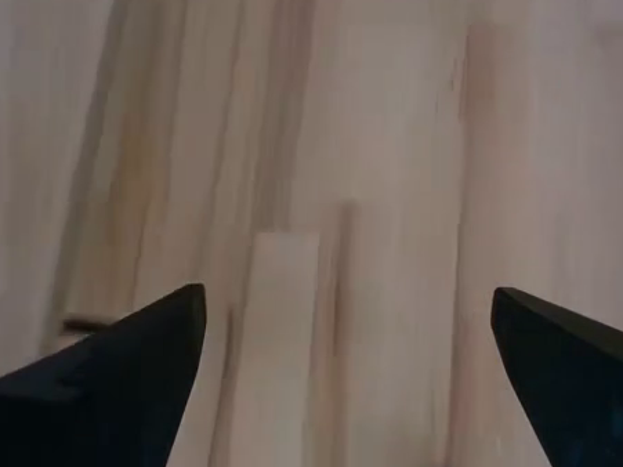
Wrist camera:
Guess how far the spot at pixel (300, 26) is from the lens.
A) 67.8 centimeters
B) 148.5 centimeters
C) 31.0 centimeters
C

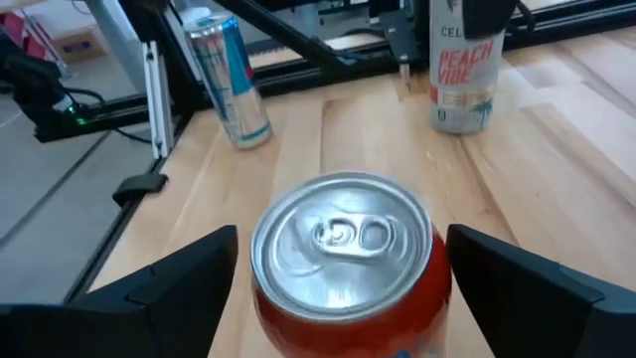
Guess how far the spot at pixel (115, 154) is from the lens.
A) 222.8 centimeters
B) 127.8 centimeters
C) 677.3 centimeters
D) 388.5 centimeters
A

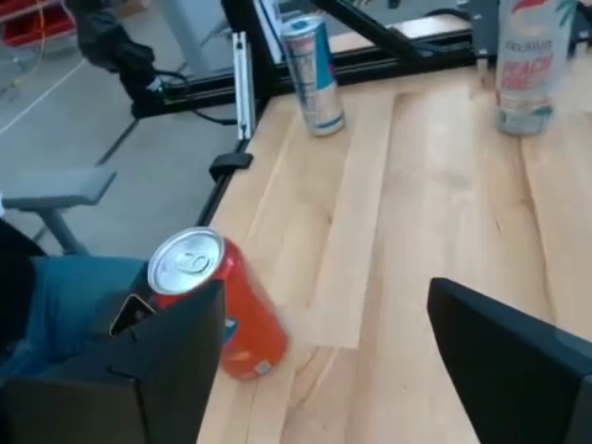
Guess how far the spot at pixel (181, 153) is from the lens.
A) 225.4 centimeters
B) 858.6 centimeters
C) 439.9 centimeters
A

